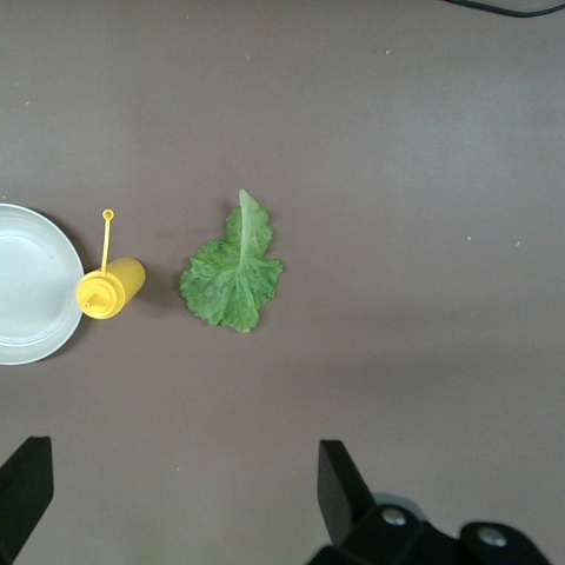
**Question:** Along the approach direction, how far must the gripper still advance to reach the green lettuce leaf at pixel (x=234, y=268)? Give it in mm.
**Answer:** Roughly 394 mm ahead of the tips.

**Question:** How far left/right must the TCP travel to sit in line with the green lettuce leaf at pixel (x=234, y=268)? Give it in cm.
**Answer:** Around 3.3 cm to the right.

